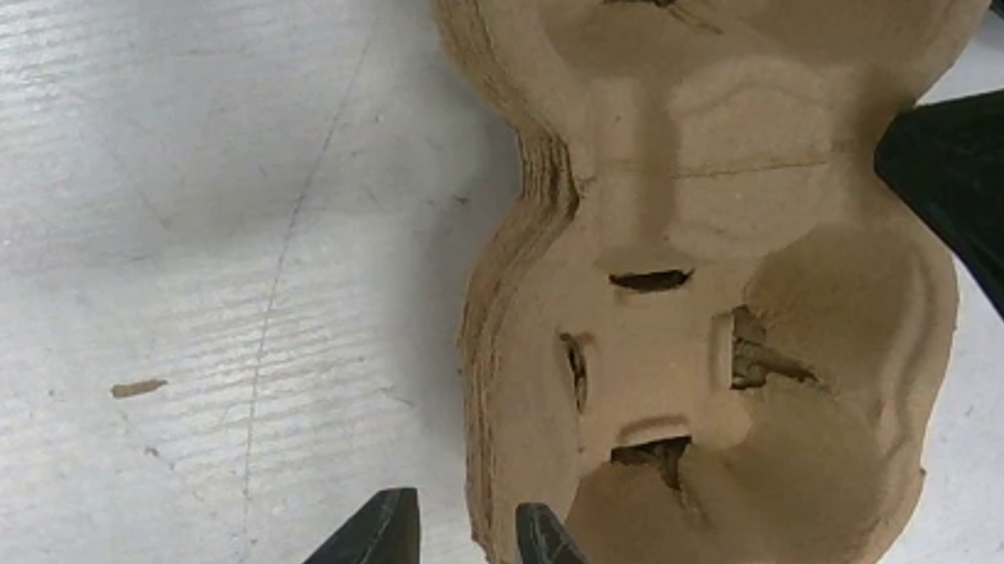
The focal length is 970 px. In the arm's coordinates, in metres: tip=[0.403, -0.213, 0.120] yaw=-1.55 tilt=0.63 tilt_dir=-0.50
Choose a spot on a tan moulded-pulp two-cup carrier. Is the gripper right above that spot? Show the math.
Tan moulded-pulp two-cup carrier: pixel (700, 3)
Going straight down, the gripper lands at: (338, 341)
Gap right in the image ≈ 0.074 m
Gap up in the image ≈ 0.078 m
Image right, in the arm's axes = (cos(yaw), sin(yaw)) = (cos(-1.55), sin(-1.55)) = (0.021, -1.000)
Image up, in the arm's axes = (-sin(yaw), cos(yaw)) = (1.000, 0.021)
Move = gap right × image right + gap up × image up = 0.074 × (0.021, -1.000) + 0.078 × (1.000, 0.021) = (0.080, -0.072) m
Target = tip + move = (0.403, -0.213) + (0.080, -0.072) = (0.483, -0.285) m
Length of the move = √(0.080² + (-0.072)²) = 0.108 m
Lined up (within 0.02 m)? 0.108 ≥ 0.02, so no
